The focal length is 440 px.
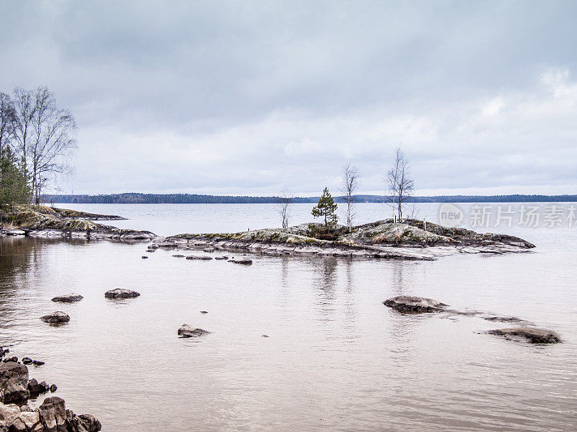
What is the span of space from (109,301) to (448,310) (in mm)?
14431

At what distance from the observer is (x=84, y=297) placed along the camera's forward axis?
20.2 meters

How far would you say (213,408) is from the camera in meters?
8.83

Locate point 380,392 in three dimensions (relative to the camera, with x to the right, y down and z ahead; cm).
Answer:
(200, 385, 956)

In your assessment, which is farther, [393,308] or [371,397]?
[393,308]

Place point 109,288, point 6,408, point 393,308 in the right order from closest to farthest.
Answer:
point 6,408 < point 393,308 < point 109,288

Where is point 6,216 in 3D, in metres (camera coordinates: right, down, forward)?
(-43.08, 0.15, 68.12)

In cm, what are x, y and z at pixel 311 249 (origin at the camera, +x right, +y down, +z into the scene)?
(236, 344, 4531)

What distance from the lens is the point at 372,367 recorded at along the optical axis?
11.1 metres

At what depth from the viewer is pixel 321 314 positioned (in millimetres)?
17247

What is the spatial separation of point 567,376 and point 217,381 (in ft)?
27.4

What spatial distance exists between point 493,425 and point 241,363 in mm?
6014

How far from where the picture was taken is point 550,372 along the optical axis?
35.3ft

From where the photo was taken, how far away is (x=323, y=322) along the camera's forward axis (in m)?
15.9

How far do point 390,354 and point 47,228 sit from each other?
6827 centimetres

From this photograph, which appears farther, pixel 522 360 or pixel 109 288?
pixel 109 288

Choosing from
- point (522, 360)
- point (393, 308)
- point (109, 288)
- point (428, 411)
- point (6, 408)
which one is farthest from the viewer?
point (109, 288)

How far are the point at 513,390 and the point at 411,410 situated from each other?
8.93 feet

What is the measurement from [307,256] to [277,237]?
8378mm

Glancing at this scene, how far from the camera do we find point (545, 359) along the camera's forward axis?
11722mm

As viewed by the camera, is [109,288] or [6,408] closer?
[6,408]

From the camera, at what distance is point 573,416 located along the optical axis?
27.6 feet

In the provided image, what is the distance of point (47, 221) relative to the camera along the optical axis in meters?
68.8
